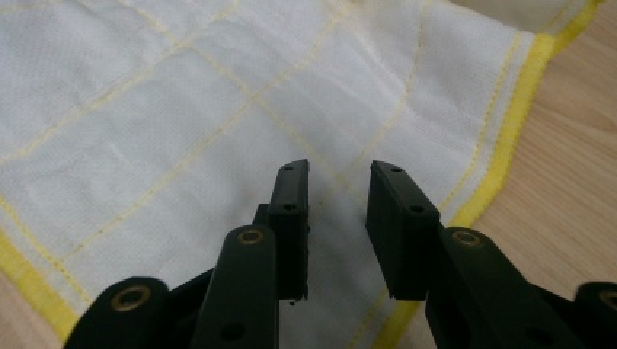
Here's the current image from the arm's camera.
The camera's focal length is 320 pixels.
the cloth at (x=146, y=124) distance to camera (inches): 5
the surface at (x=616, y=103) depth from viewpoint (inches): 6
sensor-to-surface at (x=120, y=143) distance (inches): 5
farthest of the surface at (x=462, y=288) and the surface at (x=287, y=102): surface at (x=287, y=102)
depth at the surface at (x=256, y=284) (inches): 2
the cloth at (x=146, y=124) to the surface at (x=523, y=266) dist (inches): 6
